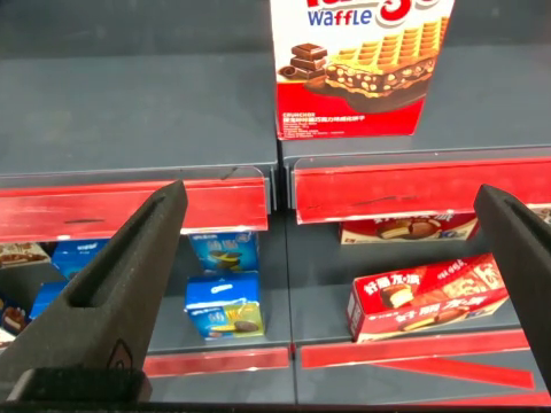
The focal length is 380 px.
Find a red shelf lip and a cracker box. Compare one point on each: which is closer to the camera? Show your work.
Red shelf lip: at (343, 193), depth ≈ 25.6 cm
Cracker box: at (356, 46), depth ≈ 20.6 cm
Depths: 20.6 < 25.6
Closer to the camera: cracker box
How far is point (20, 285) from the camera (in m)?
0.590
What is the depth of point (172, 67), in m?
0.316
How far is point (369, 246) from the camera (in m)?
0.675
